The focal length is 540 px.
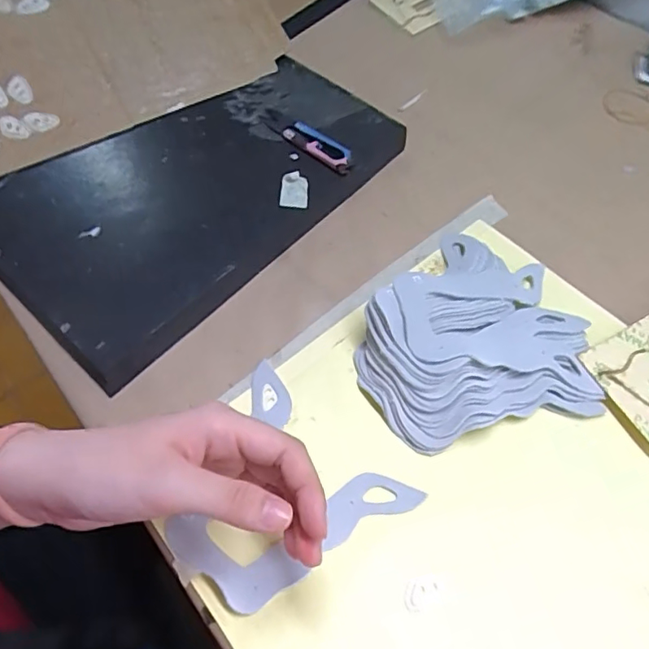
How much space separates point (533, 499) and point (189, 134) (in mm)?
361

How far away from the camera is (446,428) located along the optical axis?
1.066 ft

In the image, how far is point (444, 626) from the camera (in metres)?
0.282

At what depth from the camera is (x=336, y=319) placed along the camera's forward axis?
380 mm

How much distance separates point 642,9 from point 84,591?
77.5 cm

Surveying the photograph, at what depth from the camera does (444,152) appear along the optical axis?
45.1 centimetres

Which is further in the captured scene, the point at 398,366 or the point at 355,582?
the point at 398,366

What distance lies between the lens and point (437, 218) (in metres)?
0.425

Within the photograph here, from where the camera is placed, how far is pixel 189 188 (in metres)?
0.405

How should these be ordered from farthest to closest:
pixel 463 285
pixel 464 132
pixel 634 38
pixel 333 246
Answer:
pixel 634 38
pixel 464 132
pixel 333 246
pixel 463 285

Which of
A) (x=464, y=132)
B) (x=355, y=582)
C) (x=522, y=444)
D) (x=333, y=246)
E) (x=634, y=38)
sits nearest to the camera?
(x=355, y=582)

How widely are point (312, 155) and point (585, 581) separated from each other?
0.333m

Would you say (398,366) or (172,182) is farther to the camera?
(172,182)

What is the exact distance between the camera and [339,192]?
16.44 inches

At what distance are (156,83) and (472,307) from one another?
0.302 metres

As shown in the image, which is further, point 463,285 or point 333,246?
point 333,246

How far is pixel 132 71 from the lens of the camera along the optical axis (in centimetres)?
43.0

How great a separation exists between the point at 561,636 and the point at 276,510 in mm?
171

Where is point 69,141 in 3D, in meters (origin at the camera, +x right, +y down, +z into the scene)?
(-0.198, -0.142, 0.422)

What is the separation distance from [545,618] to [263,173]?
0.338 m

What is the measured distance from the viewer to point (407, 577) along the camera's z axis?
0.966ft

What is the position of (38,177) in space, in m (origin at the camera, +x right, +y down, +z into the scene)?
(-0.216, -0.111, 0.412)

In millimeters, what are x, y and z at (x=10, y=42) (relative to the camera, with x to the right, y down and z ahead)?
(-264, -237, 458)
